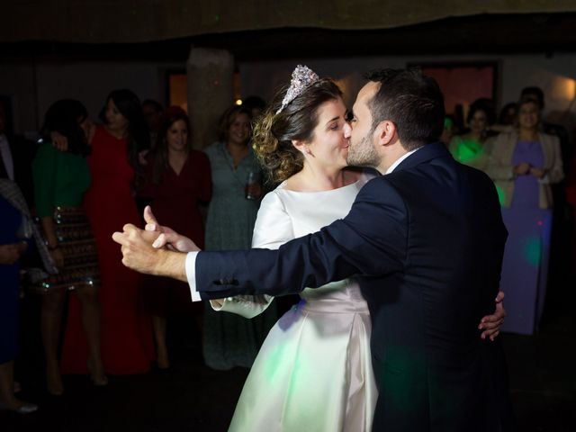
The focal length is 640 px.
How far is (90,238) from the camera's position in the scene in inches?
140

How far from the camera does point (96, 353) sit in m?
3.62

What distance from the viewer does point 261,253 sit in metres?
1.38

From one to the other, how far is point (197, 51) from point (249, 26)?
27.6 inches

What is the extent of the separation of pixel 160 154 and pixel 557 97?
5560 mm

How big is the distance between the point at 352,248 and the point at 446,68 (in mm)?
7069

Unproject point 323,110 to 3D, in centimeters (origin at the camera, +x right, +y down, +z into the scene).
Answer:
(12, -35, 215)

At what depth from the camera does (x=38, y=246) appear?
331 cm

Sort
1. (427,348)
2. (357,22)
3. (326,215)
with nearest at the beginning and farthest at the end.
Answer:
(427,348) → (326,215) → (357,22)

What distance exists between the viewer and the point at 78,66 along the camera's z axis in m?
9.08

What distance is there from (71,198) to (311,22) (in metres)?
1.91

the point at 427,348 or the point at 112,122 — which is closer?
the point at 427,348

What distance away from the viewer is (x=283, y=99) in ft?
7.24

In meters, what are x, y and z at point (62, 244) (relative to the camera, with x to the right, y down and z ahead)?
(-1.20, 0.15, 3.42)

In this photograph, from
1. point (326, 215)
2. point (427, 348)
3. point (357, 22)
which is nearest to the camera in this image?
point (427, 348)

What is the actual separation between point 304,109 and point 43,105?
8.03 m

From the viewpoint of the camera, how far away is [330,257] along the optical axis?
135 centimetres

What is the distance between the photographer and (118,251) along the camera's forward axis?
368 cm

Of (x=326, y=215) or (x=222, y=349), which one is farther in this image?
(x=222, y=349)

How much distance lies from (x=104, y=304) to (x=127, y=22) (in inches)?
82.4

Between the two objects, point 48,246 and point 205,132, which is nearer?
point 48,246

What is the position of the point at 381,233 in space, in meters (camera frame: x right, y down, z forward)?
(0.19, 0.04, 1.34)

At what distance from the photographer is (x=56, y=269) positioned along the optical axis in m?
3.38
